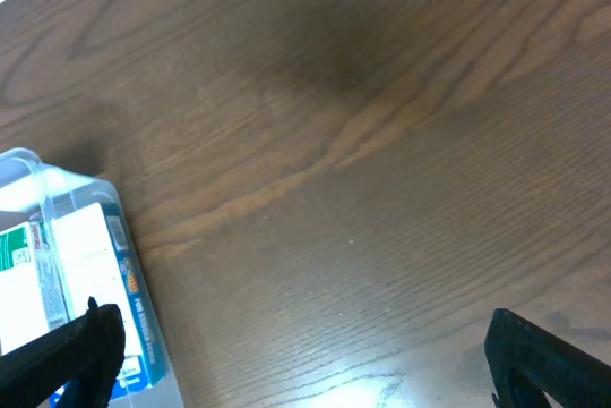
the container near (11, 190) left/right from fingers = 26 cm left.
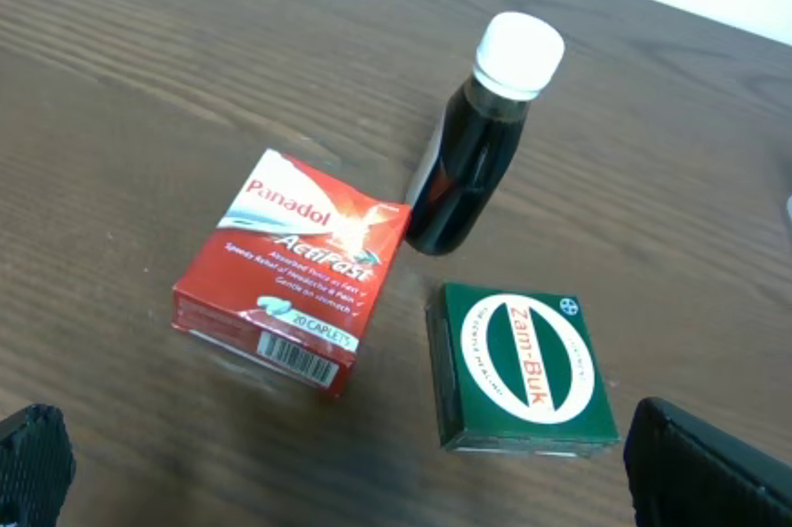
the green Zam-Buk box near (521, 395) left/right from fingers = 7 cm right.
